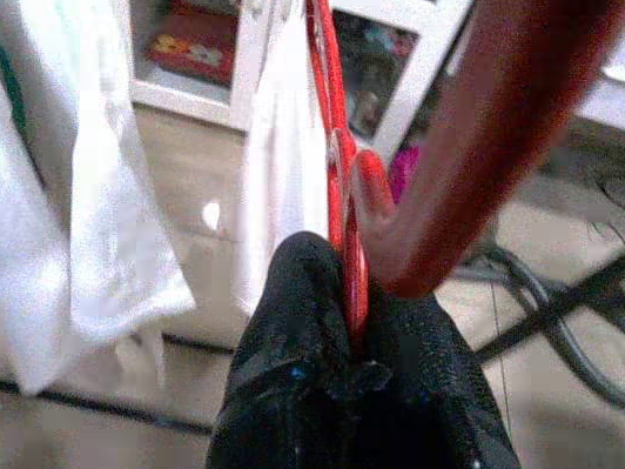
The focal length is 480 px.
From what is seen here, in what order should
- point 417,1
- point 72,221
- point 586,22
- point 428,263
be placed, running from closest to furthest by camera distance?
point 586,22 < point 428,263 < point 72,221 < point 417,1

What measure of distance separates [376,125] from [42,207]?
0.963 m

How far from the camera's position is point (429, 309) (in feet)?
0.227

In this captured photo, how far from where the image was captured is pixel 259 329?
0.217 feet

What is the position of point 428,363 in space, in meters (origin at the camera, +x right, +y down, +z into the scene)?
(0.015, 0.017, 0.062)

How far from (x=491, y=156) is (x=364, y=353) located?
0.122 feet

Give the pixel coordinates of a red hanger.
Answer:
(335, 175)

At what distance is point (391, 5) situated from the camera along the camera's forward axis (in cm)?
88.3

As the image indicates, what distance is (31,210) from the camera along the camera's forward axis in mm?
276

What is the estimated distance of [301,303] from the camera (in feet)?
0.219

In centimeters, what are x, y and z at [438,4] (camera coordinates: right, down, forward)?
(23.1, -42.1, 85.6)

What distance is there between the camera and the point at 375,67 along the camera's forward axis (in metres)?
1.028

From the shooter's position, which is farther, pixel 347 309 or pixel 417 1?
pixel 417 1

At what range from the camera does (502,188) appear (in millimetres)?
45

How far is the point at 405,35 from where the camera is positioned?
93.9cm

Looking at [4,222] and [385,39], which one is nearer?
[4,222]

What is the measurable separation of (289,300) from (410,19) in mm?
950

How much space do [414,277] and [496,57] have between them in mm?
28
